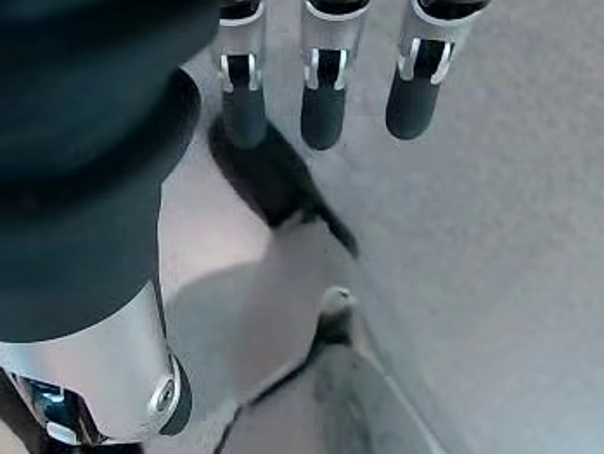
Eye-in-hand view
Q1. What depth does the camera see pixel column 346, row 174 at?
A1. 56.8 centimetres

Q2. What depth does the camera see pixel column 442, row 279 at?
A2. 59.1 centimetres

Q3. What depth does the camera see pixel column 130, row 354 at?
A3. 20.5 centimetres

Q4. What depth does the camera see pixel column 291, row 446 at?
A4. 13.5 centimetres

